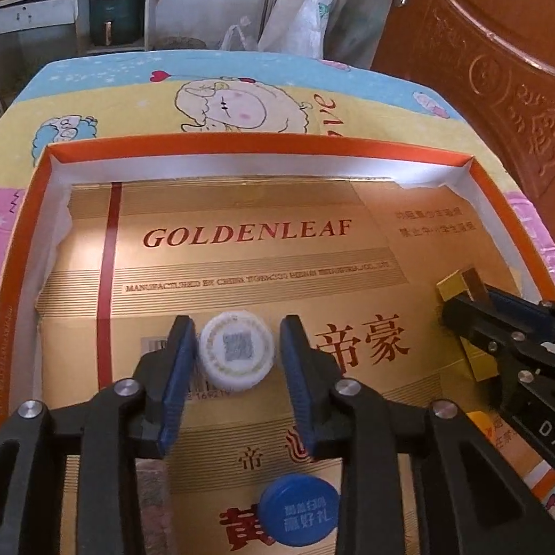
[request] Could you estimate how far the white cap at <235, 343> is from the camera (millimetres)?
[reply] 115 millimetres
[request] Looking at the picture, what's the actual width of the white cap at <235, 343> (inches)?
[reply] 1.1 inches
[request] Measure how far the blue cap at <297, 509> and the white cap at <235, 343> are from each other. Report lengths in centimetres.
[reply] 6.7 centimetres
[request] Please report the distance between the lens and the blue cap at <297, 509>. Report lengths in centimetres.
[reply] 8.2 centimetres
